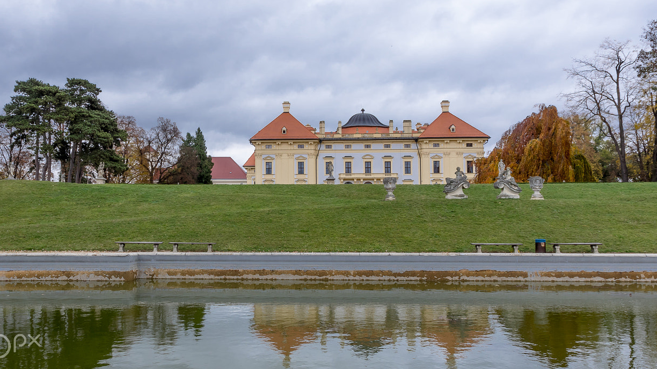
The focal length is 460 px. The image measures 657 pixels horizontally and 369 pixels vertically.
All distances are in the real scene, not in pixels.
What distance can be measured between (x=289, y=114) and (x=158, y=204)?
123ft

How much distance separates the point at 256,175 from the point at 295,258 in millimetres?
45373

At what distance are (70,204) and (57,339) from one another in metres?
19.6

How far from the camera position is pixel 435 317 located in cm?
896

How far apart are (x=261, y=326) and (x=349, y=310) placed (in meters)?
2.11

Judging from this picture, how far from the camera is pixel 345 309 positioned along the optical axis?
9667mm

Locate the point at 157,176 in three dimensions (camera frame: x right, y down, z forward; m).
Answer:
(-21.22, -1.05, 57.26)

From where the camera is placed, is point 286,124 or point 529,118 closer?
point 529,118

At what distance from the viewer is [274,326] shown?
8.30m

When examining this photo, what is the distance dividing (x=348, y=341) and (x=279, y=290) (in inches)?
191

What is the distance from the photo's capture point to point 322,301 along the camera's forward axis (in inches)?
415

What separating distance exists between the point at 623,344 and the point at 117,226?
1779 centimetres

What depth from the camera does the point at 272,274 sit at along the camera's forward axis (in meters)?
13.2

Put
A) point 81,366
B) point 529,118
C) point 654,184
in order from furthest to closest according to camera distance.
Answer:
point 529,118, point 654,184, point 81,366

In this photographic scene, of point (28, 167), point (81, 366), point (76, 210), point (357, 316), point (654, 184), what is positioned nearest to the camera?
point (81, 366)

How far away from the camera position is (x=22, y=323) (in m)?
8.45

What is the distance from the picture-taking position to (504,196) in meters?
22.0

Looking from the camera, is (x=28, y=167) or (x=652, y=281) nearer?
(x=652, y=281)

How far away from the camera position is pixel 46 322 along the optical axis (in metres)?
8.59

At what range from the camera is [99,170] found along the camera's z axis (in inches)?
1771

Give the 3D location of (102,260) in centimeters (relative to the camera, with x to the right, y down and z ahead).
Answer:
(-637, 214, 1311)

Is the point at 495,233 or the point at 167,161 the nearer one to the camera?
the point at 495,233

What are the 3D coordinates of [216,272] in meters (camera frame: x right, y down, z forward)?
(-3.21, 2.54, 13.33)
